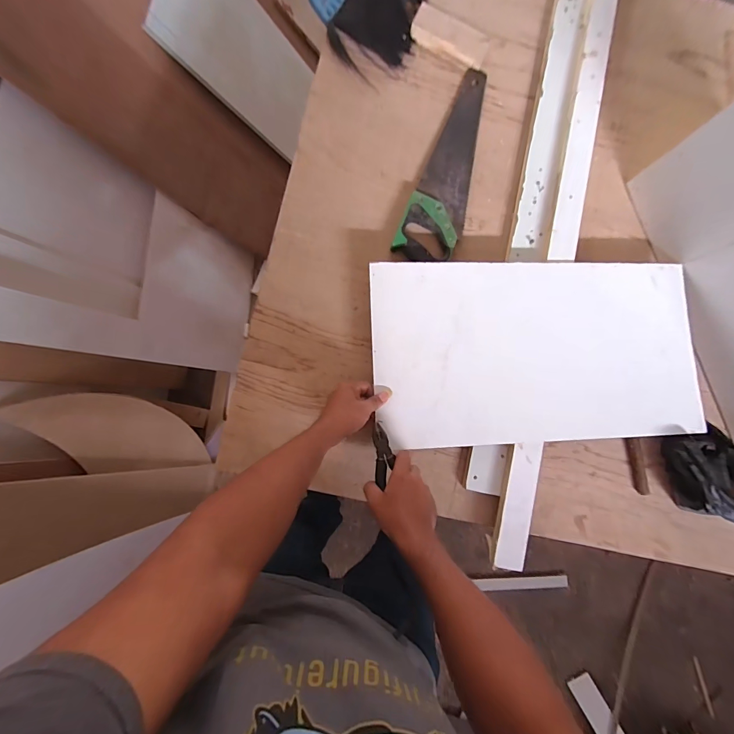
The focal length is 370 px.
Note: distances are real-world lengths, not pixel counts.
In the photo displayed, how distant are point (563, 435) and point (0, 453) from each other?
119.5 cm

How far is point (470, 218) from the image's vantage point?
699 mm

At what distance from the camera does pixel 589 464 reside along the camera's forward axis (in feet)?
2.26

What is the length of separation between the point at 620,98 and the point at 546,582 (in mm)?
1488

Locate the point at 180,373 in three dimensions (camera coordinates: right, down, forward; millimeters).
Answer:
(-647, 23, 1265)

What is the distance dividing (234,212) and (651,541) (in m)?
1.40

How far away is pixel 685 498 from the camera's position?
2.112ft

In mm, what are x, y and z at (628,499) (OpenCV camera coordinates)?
(497, 252, 695)

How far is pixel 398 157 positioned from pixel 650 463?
2.449ft

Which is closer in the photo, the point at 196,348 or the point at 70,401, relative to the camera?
the point at 70,401

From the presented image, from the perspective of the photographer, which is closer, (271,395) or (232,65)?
(271,395)

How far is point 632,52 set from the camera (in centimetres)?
76.7

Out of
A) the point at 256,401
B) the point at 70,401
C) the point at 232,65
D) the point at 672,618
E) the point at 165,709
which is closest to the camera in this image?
the point at 165,709

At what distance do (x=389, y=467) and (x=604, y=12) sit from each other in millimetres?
970

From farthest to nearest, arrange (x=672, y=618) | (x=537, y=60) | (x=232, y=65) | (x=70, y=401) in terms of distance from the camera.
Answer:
1. (x=672, y=618)
2. (x=232, y=65)
3. (x=70, y=401)
4. (x=537, y=60)

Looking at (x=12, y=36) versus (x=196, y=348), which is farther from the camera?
(x=196, y=348)

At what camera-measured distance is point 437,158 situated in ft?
2.29

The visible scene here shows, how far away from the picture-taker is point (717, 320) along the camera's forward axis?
677mm

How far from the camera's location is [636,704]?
1268 mm

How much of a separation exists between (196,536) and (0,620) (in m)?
0.56

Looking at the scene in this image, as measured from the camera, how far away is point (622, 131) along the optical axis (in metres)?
0.74

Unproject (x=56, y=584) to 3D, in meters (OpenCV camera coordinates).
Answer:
(-0.558, 0.390, 0.657)

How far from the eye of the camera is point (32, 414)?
0.88 m
